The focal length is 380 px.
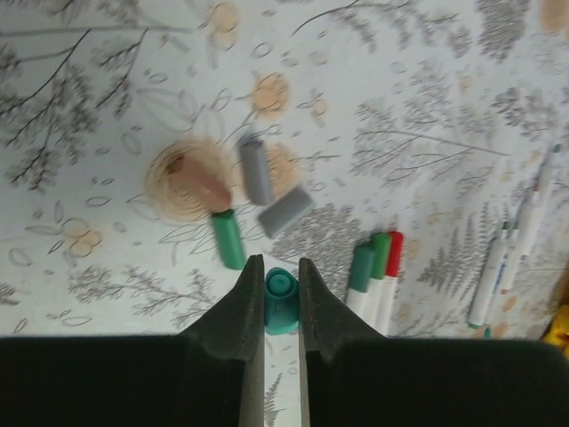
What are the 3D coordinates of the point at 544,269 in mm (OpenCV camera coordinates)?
(297, 64, 425)

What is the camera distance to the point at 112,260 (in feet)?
0.560

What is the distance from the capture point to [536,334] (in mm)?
489

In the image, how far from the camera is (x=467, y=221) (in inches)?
12.08

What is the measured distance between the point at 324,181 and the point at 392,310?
13.8cm

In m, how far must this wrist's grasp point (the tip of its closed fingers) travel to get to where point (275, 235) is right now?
0.051

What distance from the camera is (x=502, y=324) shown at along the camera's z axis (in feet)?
1.374

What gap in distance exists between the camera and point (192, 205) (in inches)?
7.13

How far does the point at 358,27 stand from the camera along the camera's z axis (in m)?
0.193

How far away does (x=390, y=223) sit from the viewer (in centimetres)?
25.9

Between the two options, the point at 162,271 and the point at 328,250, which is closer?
the point at 162,271

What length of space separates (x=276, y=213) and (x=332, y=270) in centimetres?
6.8

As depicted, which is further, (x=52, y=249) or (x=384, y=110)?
(x=384, y=110)

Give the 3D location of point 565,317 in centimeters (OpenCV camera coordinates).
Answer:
(36.4, 13.4, 48.0)

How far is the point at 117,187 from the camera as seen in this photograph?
0.161m

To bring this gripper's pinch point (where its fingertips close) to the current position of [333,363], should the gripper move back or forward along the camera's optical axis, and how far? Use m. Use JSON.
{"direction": "back", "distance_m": 0.107}

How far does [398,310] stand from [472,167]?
12.4cm

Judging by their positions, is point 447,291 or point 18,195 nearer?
point 18,195

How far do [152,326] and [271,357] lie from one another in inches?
3.41

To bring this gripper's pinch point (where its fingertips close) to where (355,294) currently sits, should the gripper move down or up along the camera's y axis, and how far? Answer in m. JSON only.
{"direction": "down", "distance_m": 0.034}

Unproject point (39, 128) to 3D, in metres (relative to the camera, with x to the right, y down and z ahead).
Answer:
(-0.089, -0.031, 0.140)

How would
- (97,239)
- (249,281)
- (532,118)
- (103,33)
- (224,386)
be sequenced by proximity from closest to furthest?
1. (224,386)
2. (249,281)
3. (103,33)
4. (97,239)
5. (532,118)

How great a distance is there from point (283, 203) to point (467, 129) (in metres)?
0.153

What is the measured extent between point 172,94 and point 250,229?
77mm

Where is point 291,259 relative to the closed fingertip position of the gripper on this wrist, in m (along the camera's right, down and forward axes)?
(0.003, 0.006, 0.075)

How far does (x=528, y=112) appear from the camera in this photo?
29.7 cm

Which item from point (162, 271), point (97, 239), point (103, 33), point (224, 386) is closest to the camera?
point (224, 386)
